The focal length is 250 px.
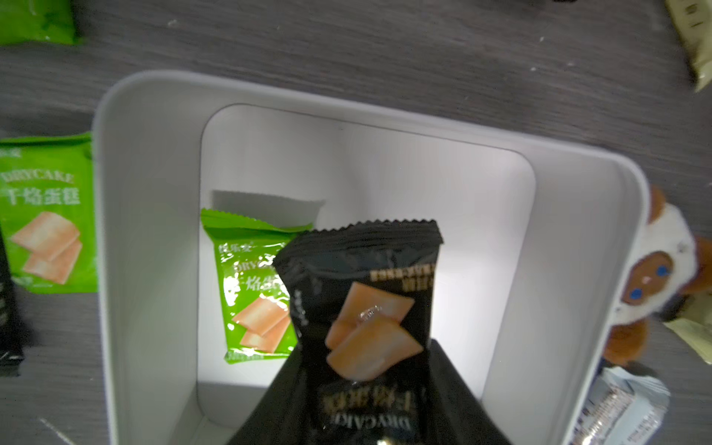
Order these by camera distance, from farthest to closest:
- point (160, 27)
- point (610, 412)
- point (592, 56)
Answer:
point (610, 412) > point (592, 56) > point (160, 27)

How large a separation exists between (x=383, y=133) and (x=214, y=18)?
9.3 centimetres

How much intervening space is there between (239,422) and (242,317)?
82 millimetres

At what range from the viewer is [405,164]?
0.132m

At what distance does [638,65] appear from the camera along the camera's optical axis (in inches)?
5.50

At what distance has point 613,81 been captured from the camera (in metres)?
0.140

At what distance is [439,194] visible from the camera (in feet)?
0.453

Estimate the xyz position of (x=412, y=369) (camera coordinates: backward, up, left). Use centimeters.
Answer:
(-6.6, -3.8, -1.4)

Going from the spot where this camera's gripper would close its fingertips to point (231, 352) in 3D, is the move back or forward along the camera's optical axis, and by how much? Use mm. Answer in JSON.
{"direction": "forward", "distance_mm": 31}

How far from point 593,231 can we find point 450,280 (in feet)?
0.229

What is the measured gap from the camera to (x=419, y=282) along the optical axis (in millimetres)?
65

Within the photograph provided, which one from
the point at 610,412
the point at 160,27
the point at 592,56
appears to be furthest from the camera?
the point at 610,412

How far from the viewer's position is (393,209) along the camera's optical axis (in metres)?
0.136

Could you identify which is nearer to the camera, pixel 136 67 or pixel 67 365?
pixel 136 67

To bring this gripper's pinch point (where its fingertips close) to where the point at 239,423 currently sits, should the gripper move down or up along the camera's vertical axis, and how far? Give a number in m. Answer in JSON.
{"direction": "down", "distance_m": 0.069}

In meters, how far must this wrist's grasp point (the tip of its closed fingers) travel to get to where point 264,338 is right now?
0.056

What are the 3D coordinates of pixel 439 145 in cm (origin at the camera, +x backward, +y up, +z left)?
(-13.3, 3.6, -4.3)

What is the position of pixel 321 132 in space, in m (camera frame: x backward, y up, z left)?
(-0.123, 0.039, 0.018)

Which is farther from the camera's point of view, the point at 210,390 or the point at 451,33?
the point at 210,390

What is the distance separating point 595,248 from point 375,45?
13.4cm

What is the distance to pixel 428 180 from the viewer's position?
136 mm

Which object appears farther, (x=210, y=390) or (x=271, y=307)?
(x=210, y=390)

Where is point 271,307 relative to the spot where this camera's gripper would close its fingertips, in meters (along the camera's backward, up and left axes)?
(-0.026, 0.009, 0.043)

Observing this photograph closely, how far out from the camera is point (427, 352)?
67 millimetres

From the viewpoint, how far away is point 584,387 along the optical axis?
0.108 meters

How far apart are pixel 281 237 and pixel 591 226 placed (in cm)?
14.1

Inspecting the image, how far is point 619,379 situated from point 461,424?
0.210m
